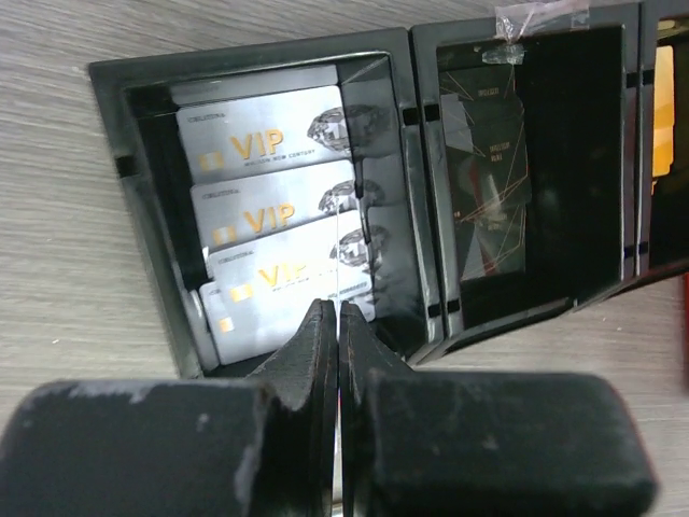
the point at 403,341 depth from viewpoint	0.234 m
the point at 462,183 z-depth	0.265 m
straight-line distance the point at 39,55 to the point at 239,364	0.184 m
lens-to-point at 239,364 distance	0.244 m
direct distance the point at 462,183–the point at 201,100	0.158 m
distance camera to the point at 69,219	0.216 m
